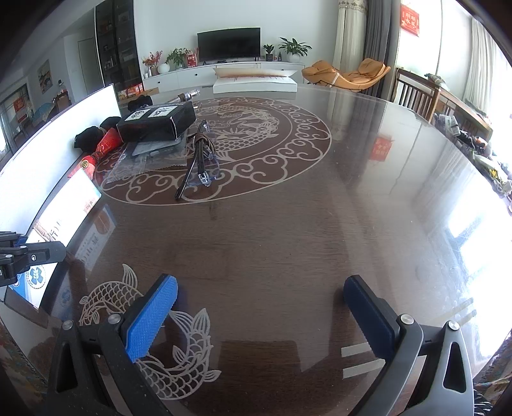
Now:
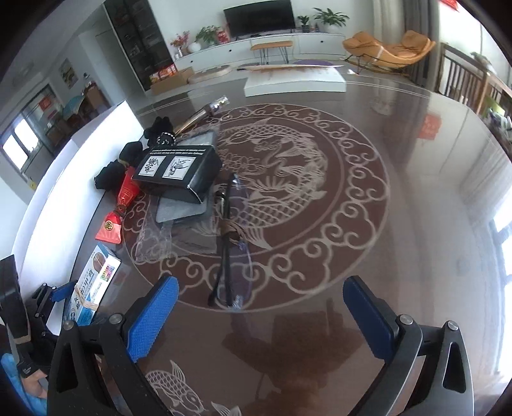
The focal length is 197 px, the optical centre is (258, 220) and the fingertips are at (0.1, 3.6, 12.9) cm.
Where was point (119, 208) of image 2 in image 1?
[96, 154]
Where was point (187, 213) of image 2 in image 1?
[162, 146]
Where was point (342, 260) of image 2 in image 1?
[297, 166]
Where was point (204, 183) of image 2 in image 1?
[181, 124]
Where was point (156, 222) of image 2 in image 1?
[131, 156]
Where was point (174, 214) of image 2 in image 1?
[150, 148]
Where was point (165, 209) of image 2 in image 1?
[141, 147]
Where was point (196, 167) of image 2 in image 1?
[178, 110]
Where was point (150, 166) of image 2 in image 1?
[136, 115]
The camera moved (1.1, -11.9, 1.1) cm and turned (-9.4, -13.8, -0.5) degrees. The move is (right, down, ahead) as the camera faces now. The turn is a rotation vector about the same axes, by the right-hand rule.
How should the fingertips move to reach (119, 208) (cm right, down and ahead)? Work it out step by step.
Match in image 1: (96, 154)
Lens distortion: too large to triangulate
Estimated depth ≈ 22.6 cm
Right of the camera ≈ -19.5 cm
Down from the camera ≈ -1.6 cm
From the fingertips = (right, down, depth) − fingertips = (-19.5, -1.6, 22.6) − (0.1, 3.6, 12.9) = (-19.6, -5.2, 9.7) cm
Is that point where the fingertips would close? no
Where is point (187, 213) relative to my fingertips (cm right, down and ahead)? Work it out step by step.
Match in image 1: (162, 146)
Lens distortion: too large to triangulate
Estimated depth ≈ 20.2 cm
Right of the camera ≈ -7.7 cm
Down from the camera ≈ -0.7 cm
From the fingertips = (right, down, depth) − fingertips = (-7.7, -0.7, 20.2) − (0.1, 3.6, 12.9) = (-7.8, -4.3, 7.3) cm
Is that point where the fingertips would close? no
